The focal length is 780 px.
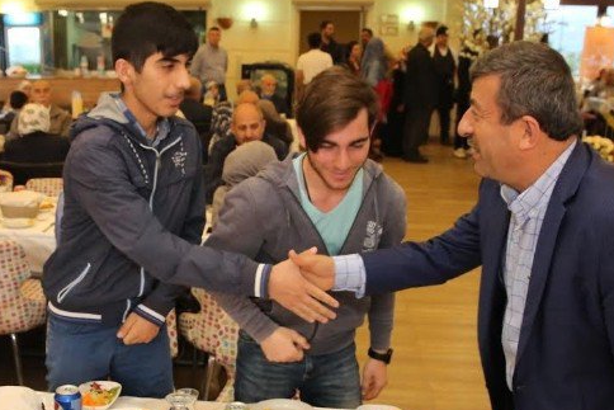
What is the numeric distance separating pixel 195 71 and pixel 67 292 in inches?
385

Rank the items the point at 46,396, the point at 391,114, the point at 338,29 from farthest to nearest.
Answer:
the point at 338,29, the point at 391,114, the point at 46,396

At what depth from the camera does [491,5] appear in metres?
12.6

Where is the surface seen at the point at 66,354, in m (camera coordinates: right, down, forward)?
(-0.74, 0.46, 2.31)

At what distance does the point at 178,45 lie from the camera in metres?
2.13

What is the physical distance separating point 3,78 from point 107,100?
11.6 metres

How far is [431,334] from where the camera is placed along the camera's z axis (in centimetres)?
534

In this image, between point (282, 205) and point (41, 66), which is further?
point (41, 66)

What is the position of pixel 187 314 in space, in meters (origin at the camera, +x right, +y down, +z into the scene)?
(-0.57, 0.52, 3.61)

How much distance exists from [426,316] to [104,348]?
12.1ft

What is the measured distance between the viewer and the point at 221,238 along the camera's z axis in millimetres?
2301

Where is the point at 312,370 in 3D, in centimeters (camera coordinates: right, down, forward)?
(2, 51, 241)

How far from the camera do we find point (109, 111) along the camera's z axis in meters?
2.19

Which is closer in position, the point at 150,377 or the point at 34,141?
the point at 150,377

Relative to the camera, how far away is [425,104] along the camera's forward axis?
1241cm

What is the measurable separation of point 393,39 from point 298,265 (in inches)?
630

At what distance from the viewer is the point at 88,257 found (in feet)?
7.40

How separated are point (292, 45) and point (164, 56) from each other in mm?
16678

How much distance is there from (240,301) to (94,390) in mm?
499

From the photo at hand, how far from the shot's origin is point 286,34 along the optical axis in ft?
60.3

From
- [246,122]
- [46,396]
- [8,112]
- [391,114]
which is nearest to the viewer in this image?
[46,396]

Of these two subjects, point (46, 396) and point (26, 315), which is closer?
point (46, 396)

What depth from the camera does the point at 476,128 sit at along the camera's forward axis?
1.75 m
